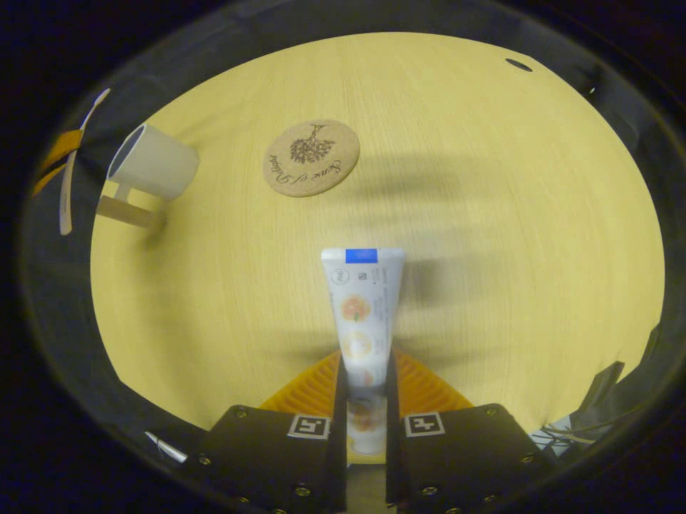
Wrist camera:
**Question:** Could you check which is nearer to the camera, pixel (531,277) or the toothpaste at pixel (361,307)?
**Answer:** the toothpaste at pixel (361,307)

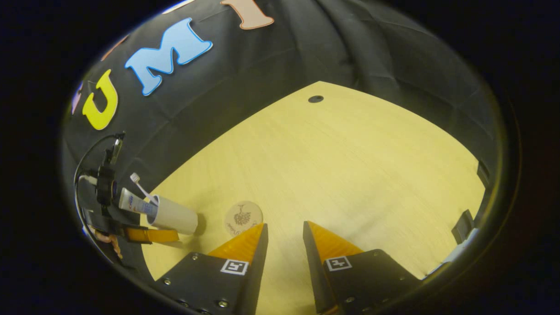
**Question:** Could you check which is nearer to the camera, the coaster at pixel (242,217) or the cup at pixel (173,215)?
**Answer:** the cup

